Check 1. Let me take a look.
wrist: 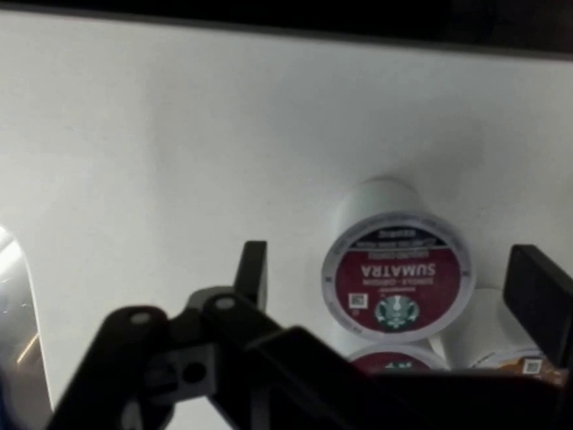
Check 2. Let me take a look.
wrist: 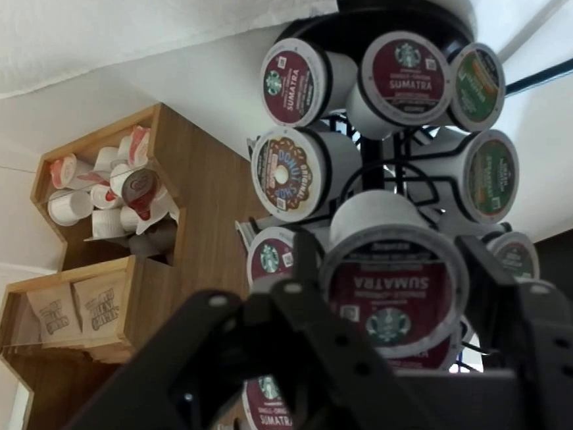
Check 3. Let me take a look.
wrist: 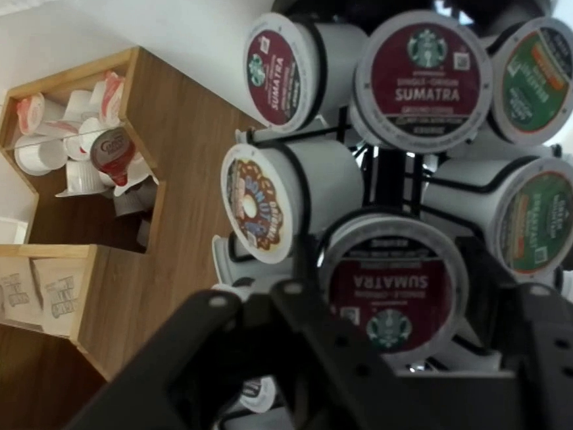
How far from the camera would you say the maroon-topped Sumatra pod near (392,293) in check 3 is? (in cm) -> 14.8 cm
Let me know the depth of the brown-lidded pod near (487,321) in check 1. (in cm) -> 18.8 cm
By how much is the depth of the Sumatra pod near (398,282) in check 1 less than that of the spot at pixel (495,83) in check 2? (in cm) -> 12.5 cm
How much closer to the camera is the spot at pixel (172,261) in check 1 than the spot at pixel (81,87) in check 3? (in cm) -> 14.9 cm
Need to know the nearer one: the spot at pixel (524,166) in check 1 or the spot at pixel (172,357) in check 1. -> The spot at pixel (172,357) in check 1
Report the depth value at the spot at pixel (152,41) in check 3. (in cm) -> 30.6 cm
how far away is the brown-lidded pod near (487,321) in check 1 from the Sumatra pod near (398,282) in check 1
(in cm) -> 5.7 cm
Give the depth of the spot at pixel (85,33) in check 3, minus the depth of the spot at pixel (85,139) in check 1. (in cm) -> 11.9 cm
